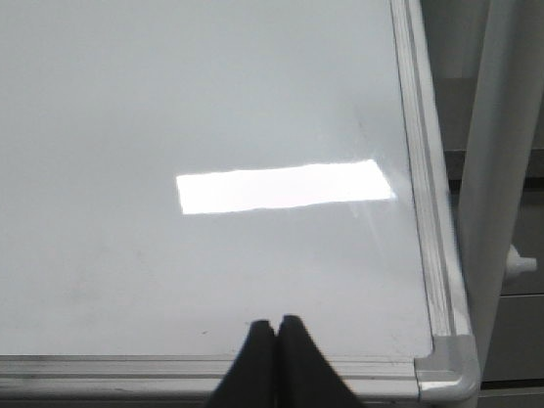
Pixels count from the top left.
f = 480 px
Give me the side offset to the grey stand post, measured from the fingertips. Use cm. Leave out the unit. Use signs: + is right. +9.5
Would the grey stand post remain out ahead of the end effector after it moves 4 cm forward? Yes.
